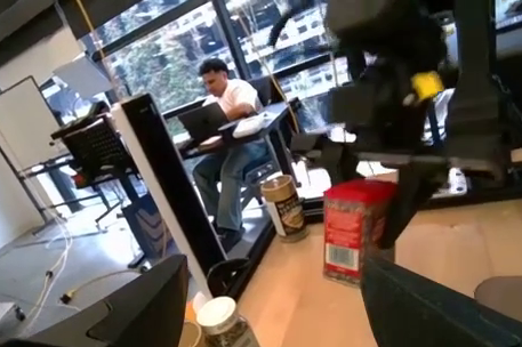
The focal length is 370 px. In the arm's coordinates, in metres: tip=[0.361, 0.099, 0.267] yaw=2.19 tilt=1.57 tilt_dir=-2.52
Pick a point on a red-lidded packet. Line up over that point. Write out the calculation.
Red-lidded packet: at (358, 199)
Where the gripper would land: below the image
Error right in the image ≈ 0.070 m
Error up in the image ≈ 0.181 m
Image right, in the arm's axes = (cos(yaw), sin(yaw)) = (cos(2.19), sin(2.19)) = (-0.580, 0.814)
Image up, in the arm's axes = (-sin(yaw), cos(yaw)) = (-0.814, -0.580)
Move = error right × image right + error up × image up = 0.070 × (-0.580, 0.814) + 0.181 × (-0.814, -0.580) = (-0.188, -0.048) m
New position = tip + move = (0.361, 0.099) + (-0.188, -0.048) = (0.173, 0.051) m
Length of the move = √((-0.188)² + (-0.048)²) = 0.194 m
Lined up before the move (within 0.02 m)? 0.194 ≥ 0.02, so no
